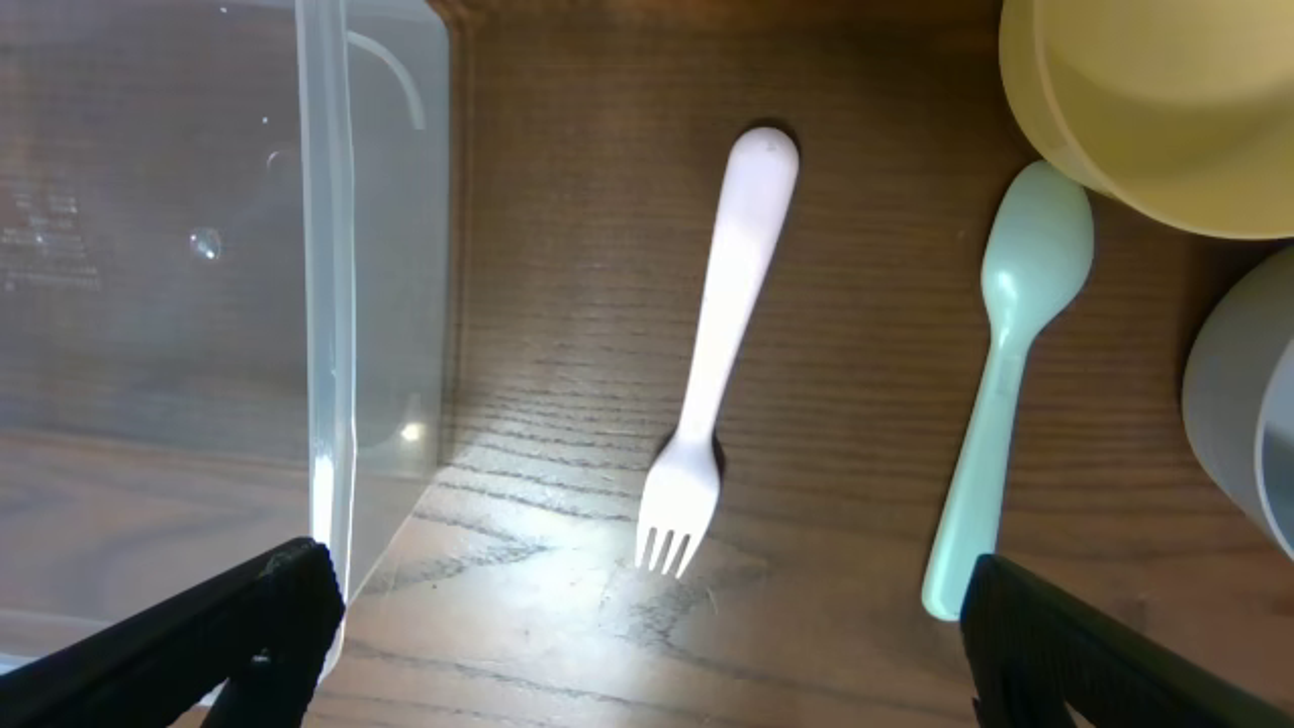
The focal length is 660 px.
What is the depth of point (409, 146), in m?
0.21
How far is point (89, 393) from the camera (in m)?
0.24
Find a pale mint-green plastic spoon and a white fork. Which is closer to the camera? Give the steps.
Pale mint-green plastic spoon: at (1040, 239), depth: about 20.1 cm
White fork: at (680, 494), depth: about 22.6 cm
Depths: 20.1 < 22.6
Closer: pale mint-green plastic spoon
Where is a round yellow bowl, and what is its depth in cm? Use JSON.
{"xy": [1147, 81], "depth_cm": 19.5}
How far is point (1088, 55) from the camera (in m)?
0.20
